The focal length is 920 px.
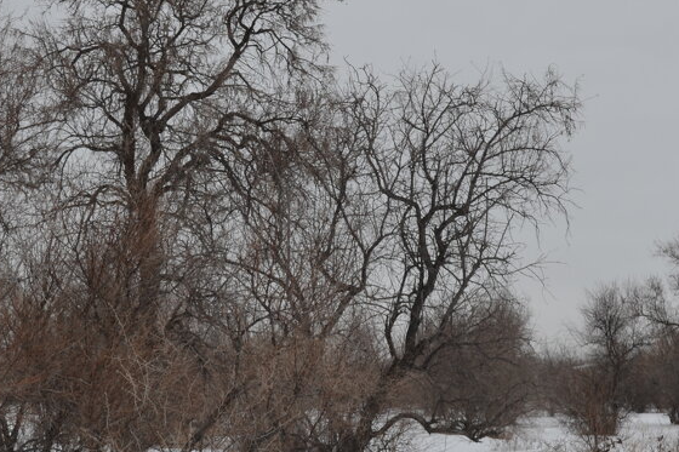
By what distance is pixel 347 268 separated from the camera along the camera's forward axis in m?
13.3

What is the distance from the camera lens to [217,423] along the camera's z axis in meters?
8.49

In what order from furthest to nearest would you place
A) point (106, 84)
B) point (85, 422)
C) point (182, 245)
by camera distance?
1. point (106, 84)
2. point (182, 245)
3. point (85, 422)

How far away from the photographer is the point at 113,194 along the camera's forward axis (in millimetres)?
12374

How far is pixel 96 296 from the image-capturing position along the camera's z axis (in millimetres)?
10042

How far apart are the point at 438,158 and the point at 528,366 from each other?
497 centimetres

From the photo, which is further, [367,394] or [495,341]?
[495,341]

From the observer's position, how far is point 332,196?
13.7 meters

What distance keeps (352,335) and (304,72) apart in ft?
14.3

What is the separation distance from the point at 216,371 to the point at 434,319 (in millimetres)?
5859

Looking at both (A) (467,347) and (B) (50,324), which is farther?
(A) (467,347)

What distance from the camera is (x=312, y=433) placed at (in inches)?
487

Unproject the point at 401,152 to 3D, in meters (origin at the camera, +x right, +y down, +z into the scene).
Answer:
(1.01, -1.20, 14.97)

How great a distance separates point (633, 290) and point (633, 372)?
612 cm

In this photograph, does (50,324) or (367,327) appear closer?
(50,324)

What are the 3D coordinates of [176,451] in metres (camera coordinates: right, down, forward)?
(-1.62, 2.24, 9.00)

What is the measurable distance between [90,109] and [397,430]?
263 inches

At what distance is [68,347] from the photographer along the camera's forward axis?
31.1 feet

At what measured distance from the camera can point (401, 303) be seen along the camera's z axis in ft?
47.7

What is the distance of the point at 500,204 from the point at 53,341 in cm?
783

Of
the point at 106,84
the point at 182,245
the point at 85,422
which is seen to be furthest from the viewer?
the point at 106,84

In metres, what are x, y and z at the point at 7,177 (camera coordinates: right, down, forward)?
(-4.18, -0.61, 11.41)

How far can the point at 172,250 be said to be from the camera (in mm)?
10834
